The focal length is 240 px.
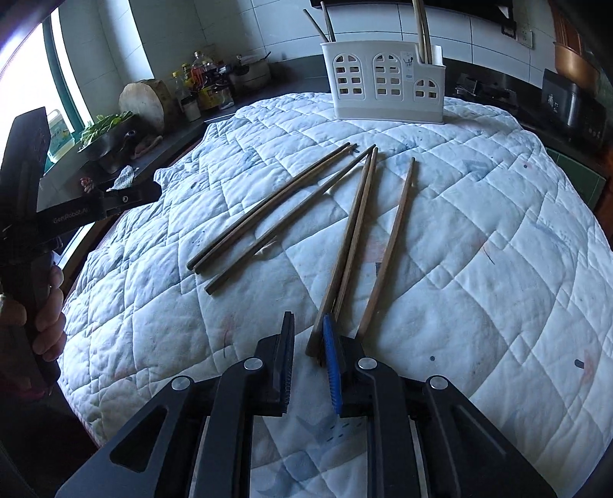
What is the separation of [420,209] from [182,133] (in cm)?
80.6

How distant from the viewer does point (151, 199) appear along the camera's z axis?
0.565ft

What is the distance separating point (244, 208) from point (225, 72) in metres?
0.867

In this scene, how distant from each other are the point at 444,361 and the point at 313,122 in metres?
0.384

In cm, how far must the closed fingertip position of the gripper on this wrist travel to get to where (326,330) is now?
2.4

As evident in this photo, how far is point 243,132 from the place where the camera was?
39.3cm

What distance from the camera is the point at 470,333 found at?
112mm

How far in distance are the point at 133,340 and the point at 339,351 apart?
0.175m

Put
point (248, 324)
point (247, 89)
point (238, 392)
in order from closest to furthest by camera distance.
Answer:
point (238, 392) → point (248, 324) → point (247, 89)

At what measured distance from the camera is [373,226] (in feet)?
0.590

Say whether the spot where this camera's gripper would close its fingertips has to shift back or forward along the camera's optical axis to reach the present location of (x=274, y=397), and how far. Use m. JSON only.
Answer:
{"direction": "back", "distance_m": 0.063}

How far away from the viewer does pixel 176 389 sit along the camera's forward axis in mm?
60

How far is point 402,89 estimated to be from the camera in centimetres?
27.0

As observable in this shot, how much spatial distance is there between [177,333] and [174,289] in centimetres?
4.5

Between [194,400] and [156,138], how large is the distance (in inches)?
37.60

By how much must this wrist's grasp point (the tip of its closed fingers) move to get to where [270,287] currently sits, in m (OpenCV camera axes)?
(-0.025, -0.018, 0.033)

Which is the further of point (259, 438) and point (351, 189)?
point (351, 189)

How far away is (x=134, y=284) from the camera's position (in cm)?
19.5

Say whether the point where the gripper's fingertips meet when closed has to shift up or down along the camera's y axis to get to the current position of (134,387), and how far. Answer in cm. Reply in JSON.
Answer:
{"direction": "down", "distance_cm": 6.1}

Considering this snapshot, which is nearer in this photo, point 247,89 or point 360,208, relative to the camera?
point 360,208

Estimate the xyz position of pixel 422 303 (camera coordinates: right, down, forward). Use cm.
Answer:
(7.3, 2.7, 13.3)

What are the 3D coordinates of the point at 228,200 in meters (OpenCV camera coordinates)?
(-0.085, -0.066, 0.245)

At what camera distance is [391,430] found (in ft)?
0.154

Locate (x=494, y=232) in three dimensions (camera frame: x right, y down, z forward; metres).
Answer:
(0.160, -0.024, 0.152)

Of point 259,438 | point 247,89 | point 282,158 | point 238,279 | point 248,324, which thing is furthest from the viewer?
point 247,89

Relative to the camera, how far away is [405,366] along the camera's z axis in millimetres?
112

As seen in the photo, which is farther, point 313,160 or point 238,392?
point 313,160
